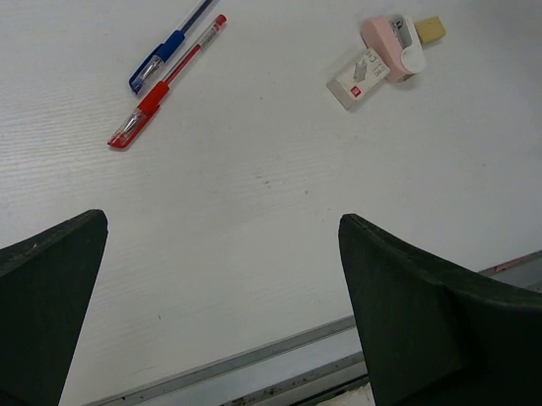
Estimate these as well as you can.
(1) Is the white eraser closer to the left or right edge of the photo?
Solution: Right.
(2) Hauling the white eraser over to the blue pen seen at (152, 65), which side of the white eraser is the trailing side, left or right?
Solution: Right.
